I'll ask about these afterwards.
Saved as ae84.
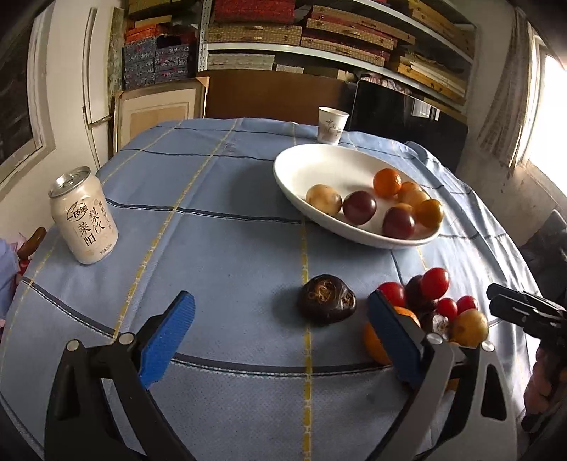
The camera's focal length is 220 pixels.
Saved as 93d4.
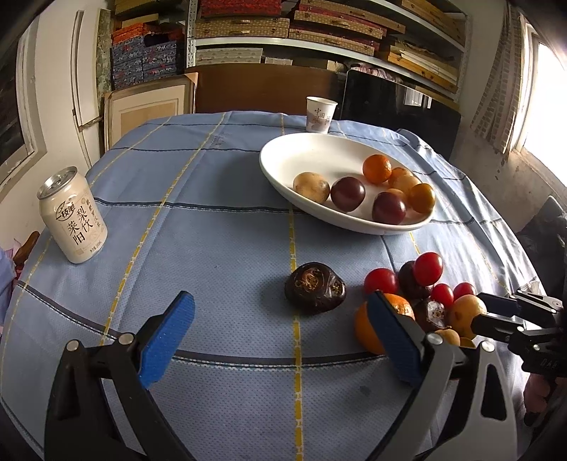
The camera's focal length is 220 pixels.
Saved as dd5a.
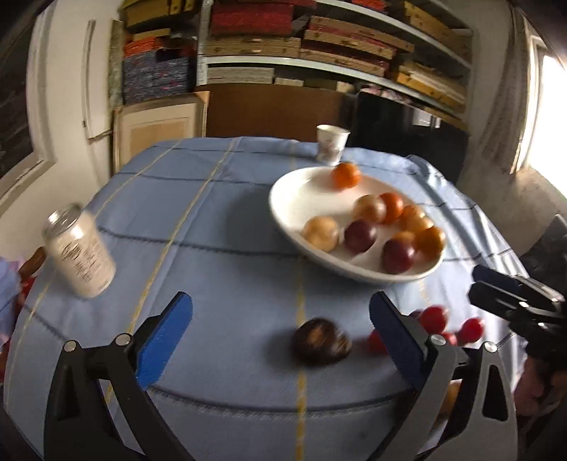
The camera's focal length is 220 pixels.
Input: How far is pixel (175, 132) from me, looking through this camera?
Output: 108.6 centimetres.
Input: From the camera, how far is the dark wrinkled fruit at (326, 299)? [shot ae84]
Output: 16.3 centimetres.
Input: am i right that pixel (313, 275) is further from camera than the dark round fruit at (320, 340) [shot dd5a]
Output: Yep.
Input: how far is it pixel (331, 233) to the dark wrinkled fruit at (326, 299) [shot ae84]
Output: 10.3 centimetres.
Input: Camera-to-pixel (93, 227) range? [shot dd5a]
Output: 15.9 centimetres.
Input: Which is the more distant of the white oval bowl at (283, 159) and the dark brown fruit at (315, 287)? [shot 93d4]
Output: The white oval bowl.
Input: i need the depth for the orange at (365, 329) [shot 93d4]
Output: 13.4 centimetres.
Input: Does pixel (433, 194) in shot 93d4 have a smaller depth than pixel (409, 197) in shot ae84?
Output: Yep.
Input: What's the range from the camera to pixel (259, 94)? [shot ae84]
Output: 108.5 centimetres.
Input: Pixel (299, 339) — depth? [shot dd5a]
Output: 15.8 centimetres.
